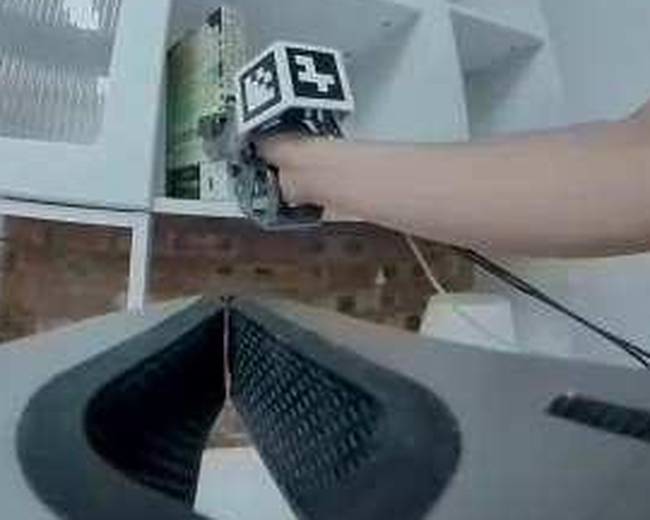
### Compute the norm of the vector from the surface at (22, 157) to the surface at (410, 306). A rough figure will do. Don't use digits.
Eighty centimetres

### the depth at the surface at (22, 157)? A rough figure will do. Don't use digits.
Twenty-seven centimetres

### Please tell me whether the surface at (239, 220) or the surface at (270, 128) is farther from the camera.
The surface at (239, 220)

### How far from the camera would you say the surface at (410, 306) is? A rough figure will do. Don't use digits.
Eighty-eight centimetres

### How far is the surface at (1, 220) beyond the surface at (331, 102) as seen from the camera? A rough figure will do. Don't use digits.
Twenty-one centimetres

### What's the as-the-crow-flies distance from the surface at (331, 102) to the surface at (239, 220)? A rough figure will do. Don't use digits.
Forty-four centimetres

### distance from camera to the surface at (246, 258)? A rough figure will do. Don't use digits.
Seventy centimetres

### Could you work out the distance between the surface at (270, 128) and the surface at (246, 258)? A rough figure will do. Don't use digits.
Forty-two centimetres

